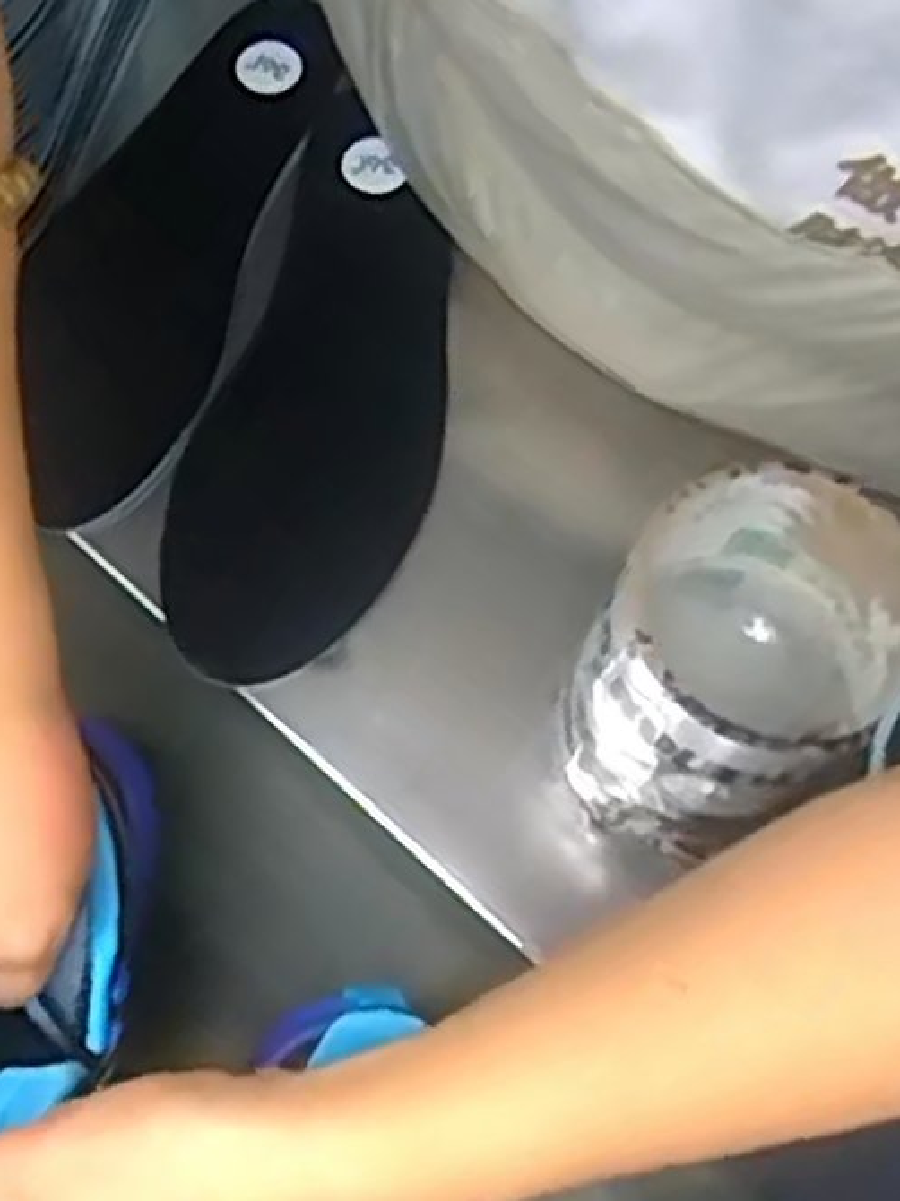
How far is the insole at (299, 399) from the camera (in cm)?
51.2
